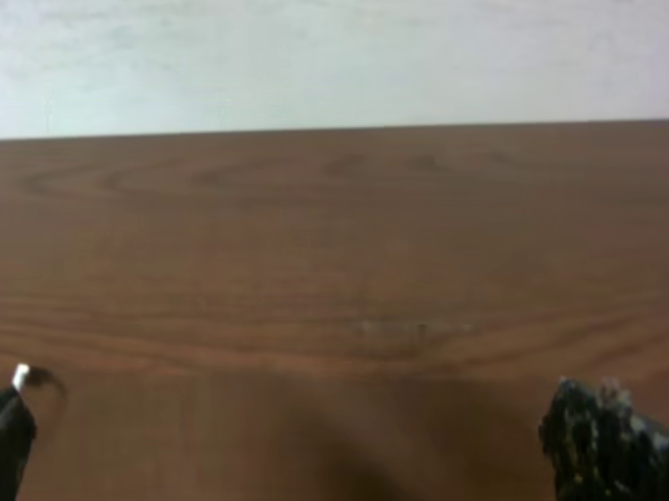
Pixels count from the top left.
| point (300, 385)–point (593, 255) distance (inches) | 10.3 |
| extra camera distance point (297, 199) compared to point (300, 385) (inches) | 6.4 |
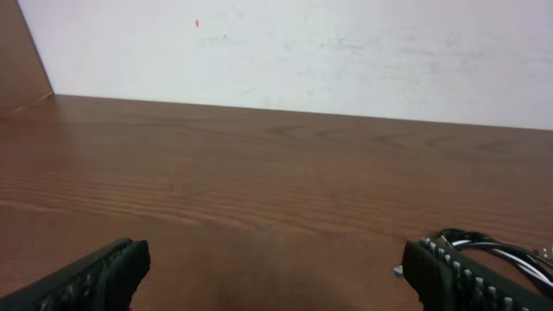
| point (28, 198)–point (460, 171) distance (inches) | 24.2 |
| extra camera distance point (508, 156) compared to point (456, 221) (inches) | 5.8 |
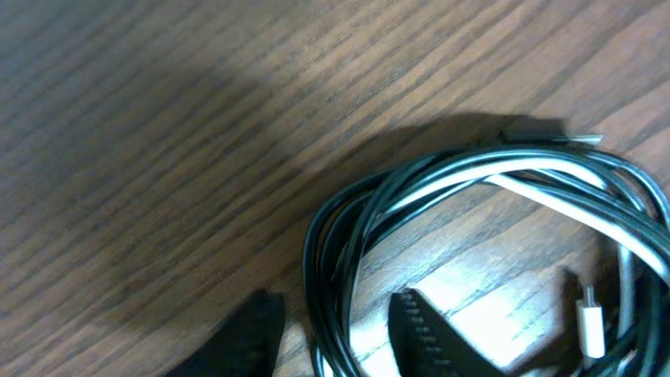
| point (117, 27)–point (349, 319) distance (inches) | 4.9 |
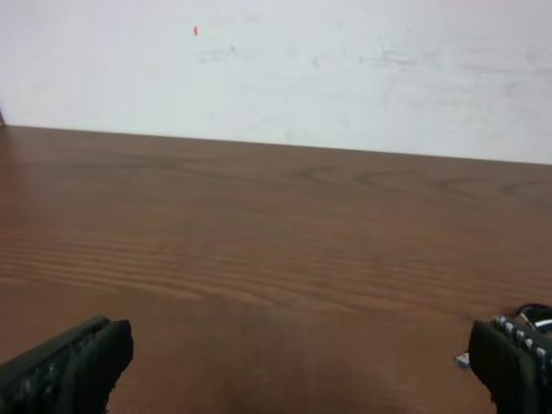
| point (536, 36)–point (483, 129) distance (inches) | 5.6 |
